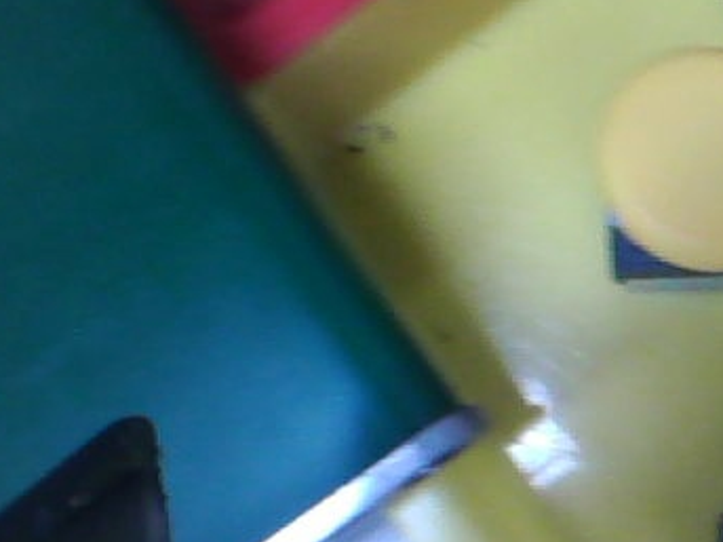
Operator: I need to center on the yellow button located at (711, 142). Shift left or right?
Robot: Right
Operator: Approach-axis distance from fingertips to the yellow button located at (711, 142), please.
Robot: 2.7 inches
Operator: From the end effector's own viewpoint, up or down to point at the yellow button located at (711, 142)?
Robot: Up
